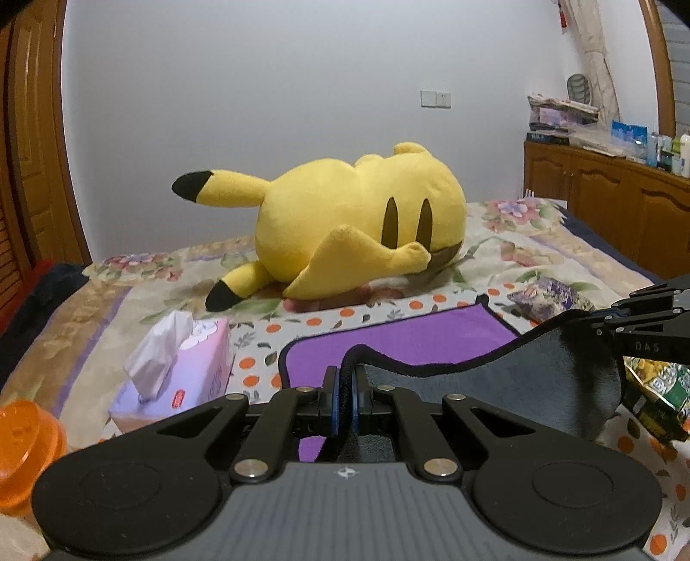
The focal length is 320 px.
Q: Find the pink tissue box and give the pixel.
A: column 186, row 380
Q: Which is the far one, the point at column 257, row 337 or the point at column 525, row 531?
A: The point at column 257, row 337.
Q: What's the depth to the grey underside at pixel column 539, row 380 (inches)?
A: Approximately 8.1 in.
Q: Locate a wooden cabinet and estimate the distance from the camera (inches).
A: column 604, row 203, 41.9 in
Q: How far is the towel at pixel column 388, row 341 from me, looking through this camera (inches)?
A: Close to 14.9 in.
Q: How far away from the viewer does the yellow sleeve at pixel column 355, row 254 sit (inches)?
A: I can't see the yellow sleeve here.
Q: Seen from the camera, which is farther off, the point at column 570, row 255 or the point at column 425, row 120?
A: The point at column 425, row 120 is the farther one.
